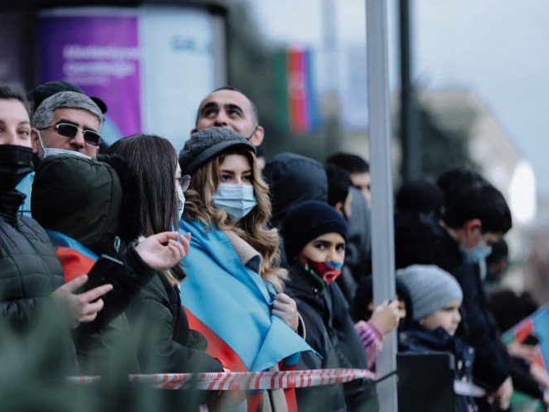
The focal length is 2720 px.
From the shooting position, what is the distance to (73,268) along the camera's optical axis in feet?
25.3

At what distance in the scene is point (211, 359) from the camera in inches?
278

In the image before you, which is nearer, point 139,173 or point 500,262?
point 139,173

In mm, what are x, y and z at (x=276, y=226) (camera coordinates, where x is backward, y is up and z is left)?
(-11610, -88, -9)

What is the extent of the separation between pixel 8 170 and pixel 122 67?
542 inches

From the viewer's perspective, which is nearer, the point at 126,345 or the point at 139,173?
the point at 126,345

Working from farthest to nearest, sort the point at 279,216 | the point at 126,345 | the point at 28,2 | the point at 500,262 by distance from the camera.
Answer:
the point at 28,2 → the point at 500,262 → the point at 279,216 → the point at 126,345

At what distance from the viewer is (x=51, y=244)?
741cm

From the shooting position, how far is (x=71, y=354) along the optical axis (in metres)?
2.98

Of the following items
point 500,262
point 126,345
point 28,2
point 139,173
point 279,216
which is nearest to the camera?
point 126,345

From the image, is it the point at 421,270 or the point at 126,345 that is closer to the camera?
the point at 126,345

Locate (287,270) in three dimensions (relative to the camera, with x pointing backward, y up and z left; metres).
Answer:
(-9.91, -0.24, -0.05)

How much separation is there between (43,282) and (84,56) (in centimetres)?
1390

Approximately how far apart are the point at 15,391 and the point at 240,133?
8053 mm

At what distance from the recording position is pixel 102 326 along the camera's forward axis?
6173mm

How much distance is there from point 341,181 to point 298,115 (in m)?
48.8

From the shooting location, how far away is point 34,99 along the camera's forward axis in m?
10.6

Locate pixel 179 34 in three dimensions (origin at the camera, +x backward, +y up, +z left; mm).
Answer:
(-21321, 1338, 743)

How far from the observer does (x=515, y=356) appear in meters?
15.5

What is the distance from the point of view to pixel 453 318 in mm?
12329

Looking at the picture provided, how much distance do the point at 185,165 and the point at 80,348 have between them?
19.2ft

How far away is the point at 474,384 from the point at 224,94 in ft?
7.23

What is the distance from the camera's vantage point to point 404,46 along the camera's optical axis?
2121cm
